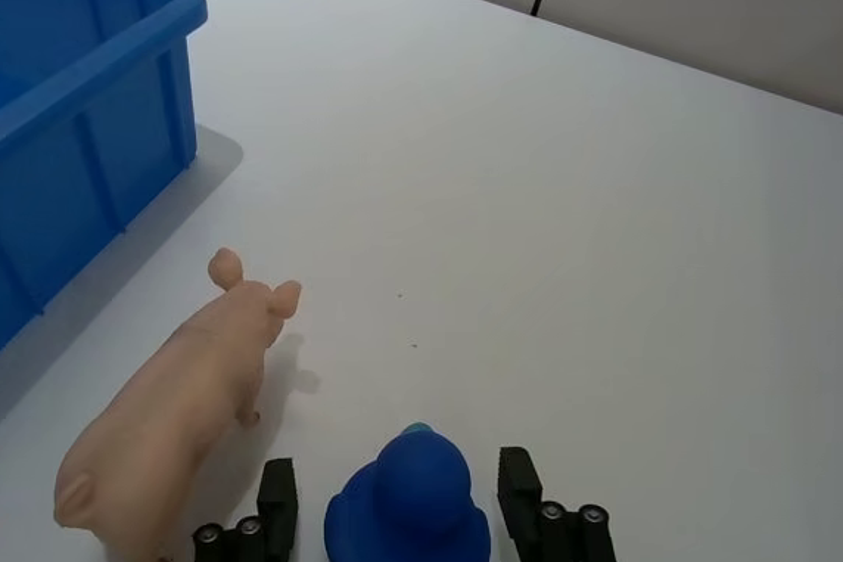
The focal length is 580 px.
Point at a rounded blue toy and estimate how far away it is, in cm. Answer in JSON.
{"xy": [404, 527], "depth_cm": 14.7}
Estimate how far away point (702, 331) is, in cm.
25.3
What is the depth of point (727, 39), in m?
0.394
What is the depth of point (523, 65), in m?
0.371
